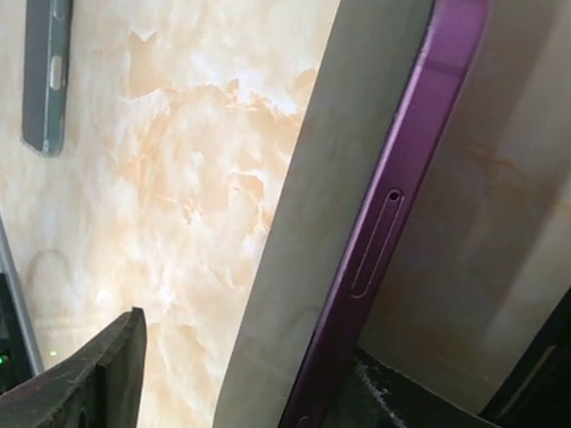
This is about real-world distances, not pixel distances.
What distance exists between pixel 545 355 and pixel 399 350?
0.04 meters

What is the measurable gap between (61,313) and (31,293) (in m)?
0.08

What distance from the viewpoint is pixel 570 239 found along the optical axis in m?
0.11

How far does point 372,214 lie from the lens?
0.09 meters

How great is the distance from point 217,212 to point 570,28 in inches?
4.95

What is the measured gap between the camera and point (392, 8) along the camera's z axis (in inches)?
3.87

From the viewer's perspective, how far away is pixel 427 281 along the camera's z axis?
0.13 meters

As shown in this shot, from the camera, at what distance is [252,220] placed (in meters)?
0.19

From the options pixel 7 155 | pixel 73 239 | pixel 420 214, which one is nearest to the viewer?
pixel 420 214

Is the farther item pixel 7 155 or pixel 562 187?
pixel 7 155

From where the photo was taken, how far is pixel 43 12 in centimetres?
34.1

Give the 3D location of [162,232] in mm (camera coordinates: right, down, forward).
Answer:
(-52, 8, 238)

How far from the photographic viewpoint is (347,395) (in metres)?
0.10

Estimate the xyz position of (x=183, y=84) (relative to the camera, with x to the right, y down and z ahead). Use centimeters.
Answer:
(-4.0, -5.0, 22.4)

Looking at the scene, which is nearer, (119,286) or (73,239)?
(119,286)

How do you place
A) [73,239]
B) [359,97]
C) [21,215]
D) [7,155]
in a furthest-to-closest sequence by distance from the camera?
[7,155] → [21,215] → [73,239] → [359,97]

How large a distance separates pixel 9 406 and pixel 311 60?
4.68 inches

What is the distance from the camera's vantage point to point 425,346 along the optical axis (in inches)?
5.13

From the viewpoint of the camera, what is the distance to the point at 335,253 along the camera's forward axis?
0.10m

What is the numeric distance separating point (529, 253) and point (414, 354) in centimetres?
3.6

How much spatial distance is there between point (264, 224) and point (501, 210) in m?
0.08

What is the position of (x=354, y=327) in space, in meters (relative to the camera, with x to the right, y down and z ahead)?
(0.012, 0.020, 0.102)

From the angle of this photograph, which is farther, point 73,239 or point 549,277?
point 73,239
